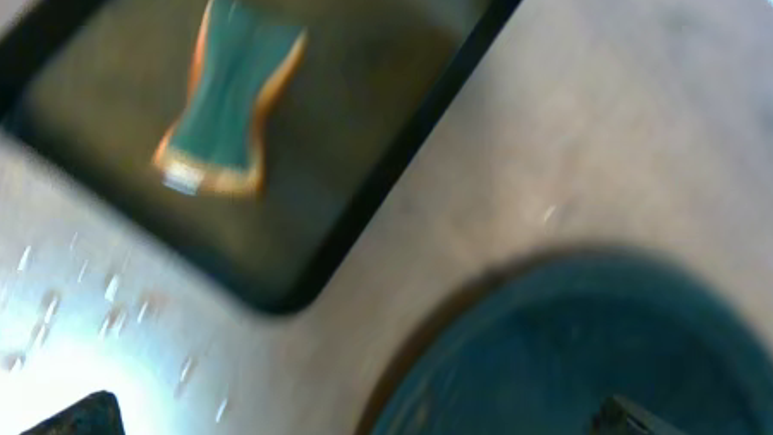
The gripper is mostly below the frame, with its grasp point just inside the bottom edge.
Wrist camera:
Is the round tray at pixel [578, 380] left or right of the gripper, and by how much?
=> Right 14.2 centimeters.
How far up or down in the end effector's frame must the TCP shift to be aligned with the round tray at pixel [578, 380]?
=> Down 17.4 centimeters.
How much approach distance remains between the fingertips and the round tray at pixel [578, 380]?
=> 20.6 centimeters.
